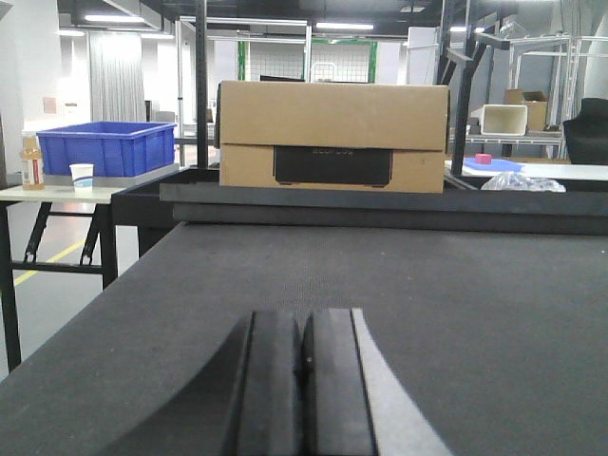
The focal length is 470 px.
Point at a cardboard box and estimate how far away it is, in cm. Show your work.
Location: (333, 135)
Endpoints: (219, 133), (447, 139)
Apparent span = sqrt((447 - 219)**2 + (139 - 133)**2) = 228 px
Real span ~ 45.7 cm
Depth = focal length * real span / apparent span = 470 * 45.7 / 228 = 94.2 cm
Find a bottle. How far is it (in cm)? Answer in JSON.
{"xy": [33, 161], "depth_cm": 142.9}
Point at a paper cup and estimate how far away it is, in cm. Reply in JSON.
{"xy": [82, 176], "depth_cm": 142.7}
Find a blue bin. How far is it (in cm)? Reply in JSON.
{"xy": [106, 148], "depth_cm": 149.5}
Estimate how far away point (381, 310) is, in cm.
57.1
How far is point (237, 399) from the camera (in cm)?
8.0
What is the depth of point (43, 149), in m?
1.508
